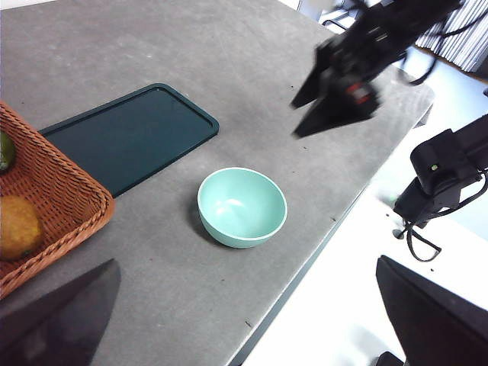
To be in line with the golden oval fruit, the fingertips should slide 0.299 m to the left.
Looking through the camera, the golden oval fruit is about 0.425 m away.
